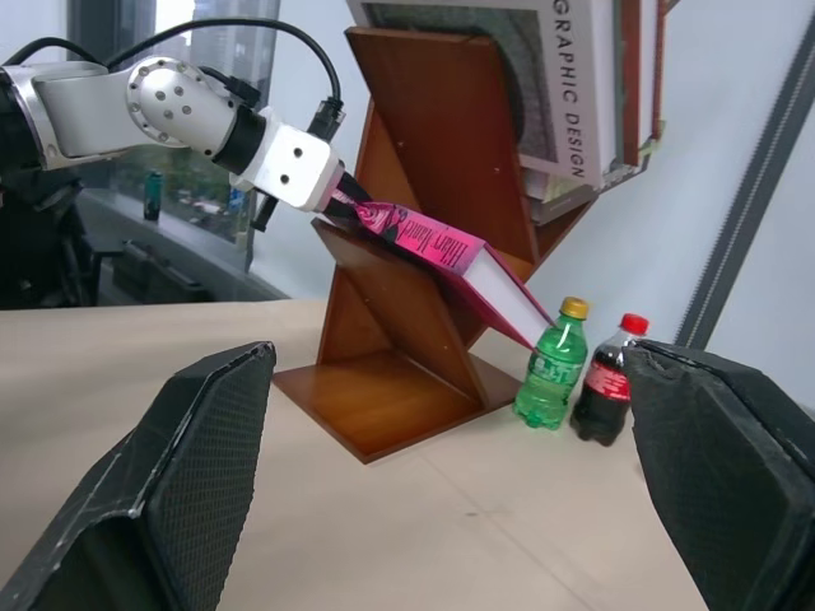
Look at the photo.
The longest visible dimension of the green bottle located at [558, 359] is 15.9 cm.
In reality, the green bottle located at [558, 359] is 5.5 cm wide.
Going straight from the pink cover located at [437, 242] to the green bottle located at [558, 359] covers 24.8 cm.
As far as I can tell, the book located at [471, 266] is 37.5 cm from the camera.
